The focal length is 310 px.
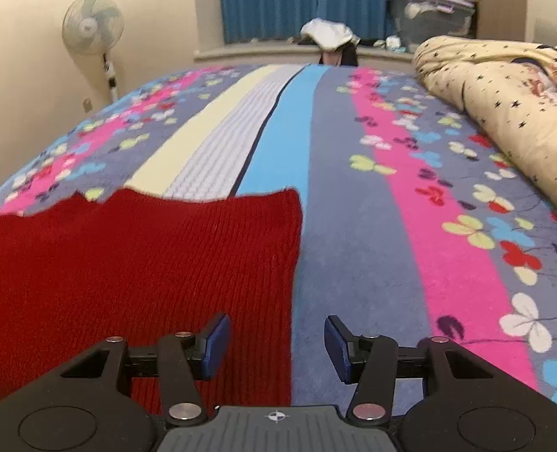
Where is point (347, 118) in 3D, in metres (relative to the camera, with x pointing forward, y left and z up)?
(0.710, -0.165, 0.260)

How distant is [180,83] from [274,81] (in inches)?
16.20

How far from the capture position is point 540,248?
1.059ft

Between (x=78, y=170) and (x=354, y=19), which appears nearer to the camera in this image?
(x=78, y=170)

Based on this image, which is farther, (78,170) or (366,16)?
(366,16)

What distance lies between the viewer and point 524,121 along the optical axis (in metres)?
0.490

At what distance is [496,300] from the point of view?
25.9 centimetres

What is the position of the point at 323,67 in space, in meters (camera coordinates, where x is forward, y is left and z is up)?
(1.347, -0.214, 0.761)

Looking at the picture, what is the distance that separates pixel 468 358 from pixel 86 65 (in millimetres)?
2415

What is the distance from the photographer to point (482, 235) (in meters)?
0.348

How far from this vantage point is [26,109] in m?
1.264

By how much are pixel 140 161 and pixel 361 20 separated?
2.358 m

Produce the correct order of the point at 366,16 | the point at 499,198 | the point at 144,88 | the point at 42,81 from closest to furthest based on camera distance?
the point at 499,198, the point at 144,88, the point at 42,81, the point at 366,16

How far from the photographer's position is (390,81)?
1.136 metres

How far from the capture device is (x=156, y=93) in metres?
1.055

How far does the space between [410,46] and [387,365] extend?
2267 mm

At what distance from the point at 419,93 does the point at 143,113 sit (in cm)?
96.0

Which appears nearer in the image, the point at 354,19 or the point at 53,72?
the point at 53,72

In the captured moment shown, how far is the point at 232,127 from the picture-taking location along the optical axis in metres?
0.665

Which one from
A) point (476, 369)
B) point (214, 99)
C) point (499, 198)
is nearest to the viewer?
point (476, 369)

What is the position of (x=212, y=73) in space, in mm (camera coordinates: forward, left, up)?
(1283, 298, 696)

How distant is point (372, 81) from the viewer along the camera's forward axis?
3.639 ft

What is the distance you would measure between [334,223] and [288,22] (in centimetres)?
246.2
